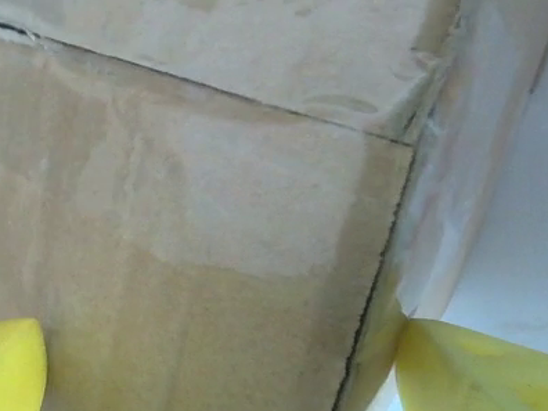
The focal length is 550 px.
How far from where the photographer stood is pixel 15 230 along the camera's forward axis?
91mm

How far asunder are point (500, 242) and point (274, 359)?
0.17 meters

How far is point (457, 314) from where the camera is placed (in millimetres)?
224

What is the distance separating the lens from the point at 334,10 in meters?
0.06

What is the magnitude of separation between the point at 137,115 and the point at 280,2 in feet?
0.09

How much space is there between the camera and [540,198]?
0.21 meters

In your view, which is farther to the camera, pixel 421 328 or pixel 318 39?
pixel 421 328

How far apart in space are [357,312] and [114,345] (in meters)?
0.04

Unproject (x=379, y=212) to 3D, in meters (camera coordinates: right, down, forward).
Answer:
(0.012, 0.001, 0.064)

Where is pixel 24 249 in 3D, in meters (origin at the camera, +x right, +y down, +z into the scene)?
(-0.043, 0.008, 0.090)

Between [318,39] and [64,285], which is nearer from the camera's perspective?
[318,39]

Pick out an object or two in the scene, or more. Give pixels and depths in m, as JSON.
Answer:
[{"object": "box", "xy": [161, 141], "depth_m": 0.075}]

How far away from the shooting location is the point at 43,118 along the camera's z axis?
3.35 inches

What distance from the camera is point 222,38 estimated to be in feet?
0.23

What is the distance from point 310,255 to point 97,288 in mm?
36

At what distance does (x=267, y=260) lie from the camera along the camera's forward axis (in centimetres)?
7.1

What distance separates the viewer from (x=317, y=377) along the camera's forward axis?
71 mm
